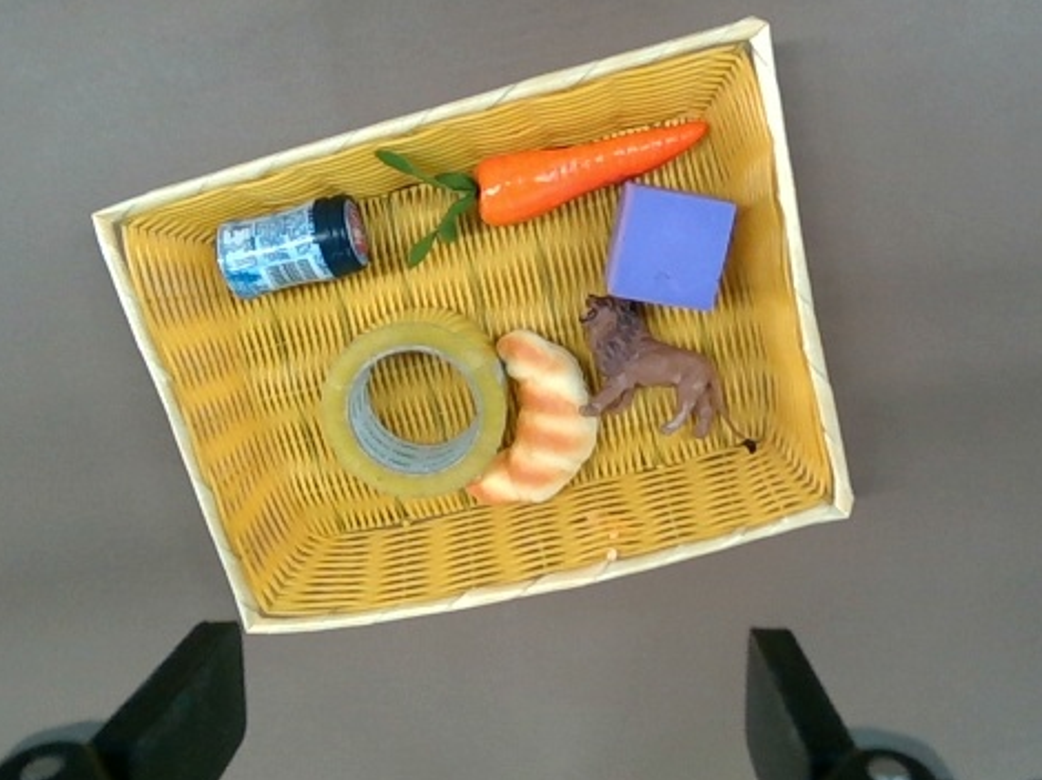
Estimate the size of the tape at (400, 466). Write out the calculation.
True size ~ 11.5 cm
Edges: (325, 438), (504, 379)
Size in pixels = sqrt((504 - 325)**2 + (438 - 379)**2) = 188 px
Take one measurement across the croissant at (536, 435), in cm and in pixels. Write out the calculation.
True size ~ 10.1 cm
Edges: (523, 499), (556, 345)
Size in pixels = sqrt((556 - 523)**2 + (499 - 345)**2) = 157 px
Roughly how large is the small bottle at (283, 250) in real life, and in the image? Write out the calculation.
True size ~ 8.5 cm
Edges: (220, 267), (363, 229)
Size in pixels = sqrt((363 - 220)**2 + (267 - 229)**2) = 148 px
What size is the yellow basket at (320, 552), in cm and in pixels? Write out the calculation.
True size ~ 38.3 cm
Edges: (177, 439), (803, 266)
Size in pixels = sqrt((803 - 177)**2 + (439 - 266)**2) = 649 px
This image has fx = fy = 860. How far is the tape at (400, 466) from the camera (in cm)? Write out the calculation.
Depth = focal length * true size / size in pixels = 860 * 11.5 / 188 = 52.6 cm
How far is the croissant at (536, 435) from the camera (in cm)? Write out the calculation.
Depth = focal length * true size / size in pixels = 860 * 10.1 / 157 = 55.3 cm
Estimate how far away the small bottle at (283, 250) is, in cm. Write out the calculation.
Depth = focal length * true size / size in pixels = 860 * 8.5 / 148 = 49.4 cm
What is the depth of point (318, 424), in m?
0.57
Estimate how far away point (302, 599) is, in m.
0.56
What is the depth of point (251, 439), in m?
0.56
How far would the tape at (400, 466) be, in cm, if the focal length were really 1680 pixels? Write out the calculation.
Depth = focal length * true size / size in pixels = 1680 * 11.5 / 188 = 102.8 cm
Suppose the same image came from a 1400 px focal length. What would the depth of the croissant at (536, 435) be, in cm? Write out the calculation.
Depth = focal length * true size / size in pixels = 1400 * 10.1 / 157 = 90.1 cm
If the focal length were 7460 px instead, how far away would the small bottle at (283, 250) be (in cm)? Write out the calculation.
Depth = focal length * true size / size in pixels = 7460 * 8.5 / 148 = 428.4 cm
